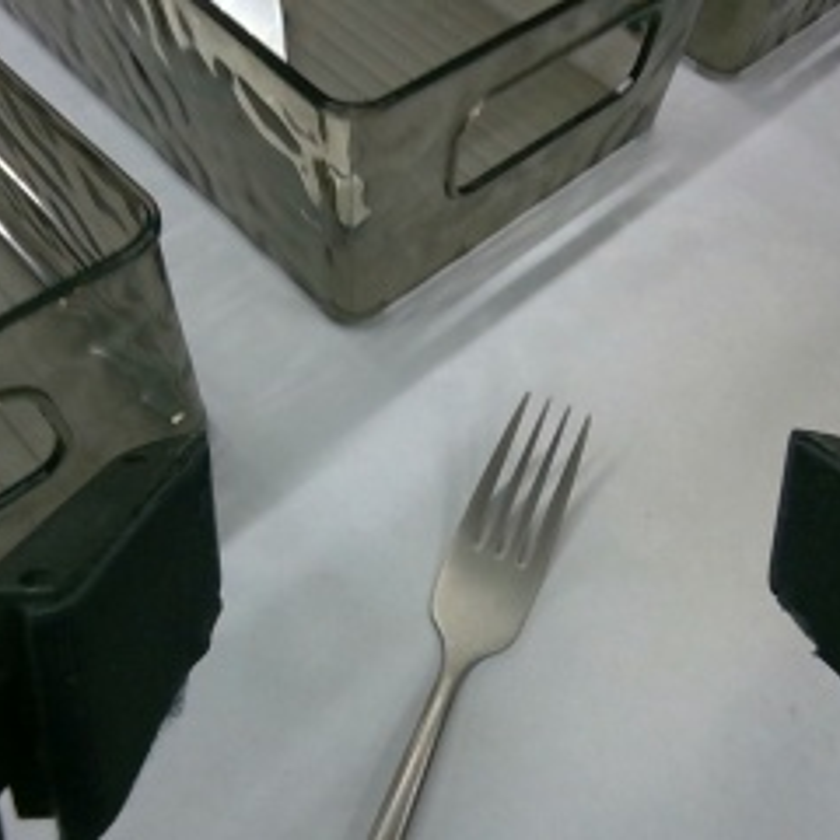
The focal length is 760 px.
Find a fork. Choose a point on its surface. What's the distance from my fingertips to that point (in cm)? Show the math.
Where the fingertips would meet: pixel (506, 464), depth: about 11.2 cm
Fork: pixel (491, 579), depth: about 18.6 cm
Ahead = object depth - fingertip depth = 18.6 - 11.2 = 7.4 cm
Right of the fingertips: about 0.3 cm
Down from the fingertips: about 3.3 cm
Distance = sqrt(ahead^2 + right^2 + down^2) = sqrt(7.4^2 + 0.3^2 + 3.3^2) = 8.1 cm
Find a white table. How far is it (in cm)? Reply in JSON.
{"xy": [831, 264], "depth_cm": 25.0}
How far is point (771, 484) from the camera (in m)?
0.207
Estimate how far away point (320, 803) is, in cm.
15.9
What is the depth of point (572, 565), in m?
0.190
